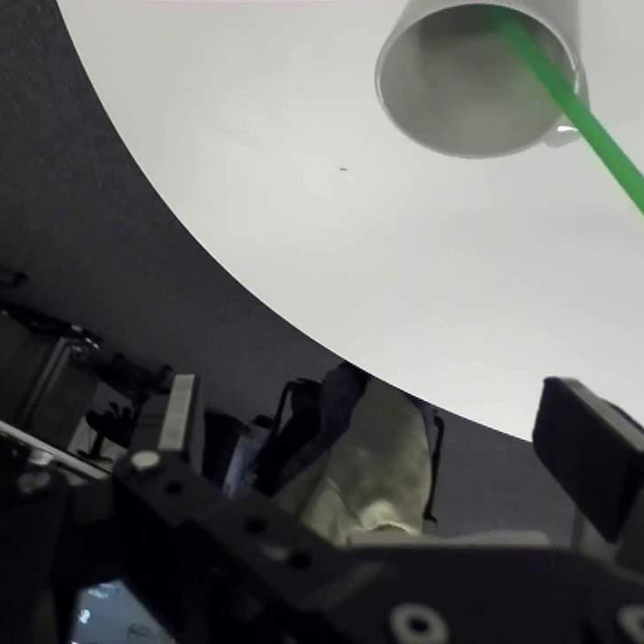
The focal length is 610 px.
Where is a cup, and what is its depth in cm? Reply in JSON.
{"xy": [463, 97], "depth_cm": 32.0}
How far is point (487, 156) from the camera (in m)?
0.31
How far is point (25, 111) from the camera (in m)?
2.10
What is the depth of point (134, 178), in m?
2.23
